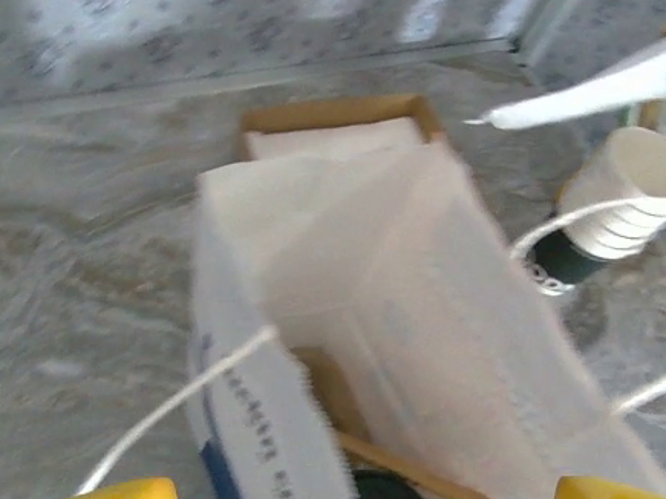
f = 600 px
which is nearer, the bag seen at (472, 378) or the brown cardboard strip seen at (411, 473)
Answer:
the bag
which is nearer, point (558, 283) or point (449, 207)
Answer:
point (449, 207)
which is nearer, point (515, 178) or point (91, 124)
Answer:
point (91, 124)
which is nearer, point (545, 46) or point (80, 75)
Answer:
point (80, 75)
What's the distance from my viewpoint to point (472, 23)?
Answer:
around 847 mm
